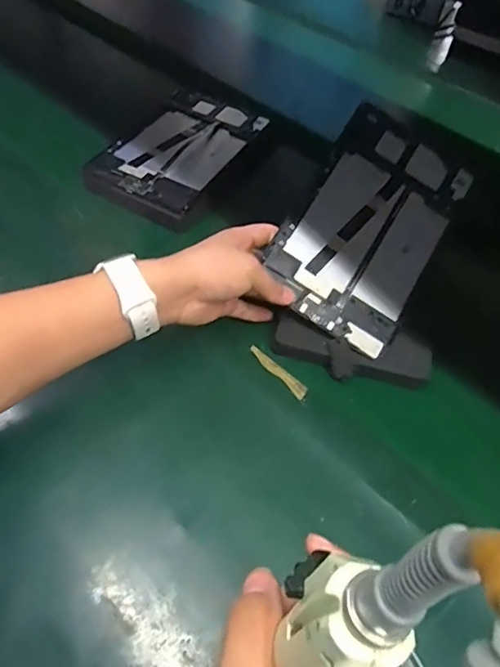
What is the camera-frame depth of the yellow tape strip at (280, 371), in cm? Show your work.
Opposite edges: (251, 346), (305, 397)
Physical size parallel to the image plane ≈ 7.2 cm
Apparent size = √((305 − 251)² + (397 − 346)²) = 74 px
Focal length ≈ 500 px
Depth = focal length × physical size / apparent size = 500 × 7.2 / 74 = 48.6 cm
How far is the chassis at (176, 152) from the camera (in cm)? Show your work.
Opposite edges: (84, 182), (270, 120)
Physical size parallel to the image plane ≈ 25.9 cm
Apparent size = √((270 − 84)² + (182 − 120)²) = 196 px
Depth = focal length × physical size / apparent size = 500 × 25.9 / 196 = 66.1 cm
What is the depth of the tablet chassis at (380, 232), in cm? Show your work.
Opposite edges: (425, 144), (310, 322)
Physical size parallel to the image plane ≈ 21.4 cm
Apparent size = √((425 − 310)² + (322 − 144)²) = 212 px
Depth = focal length × physical size / apparent size = 500 × 21.4 / 212 = 50.5 cm
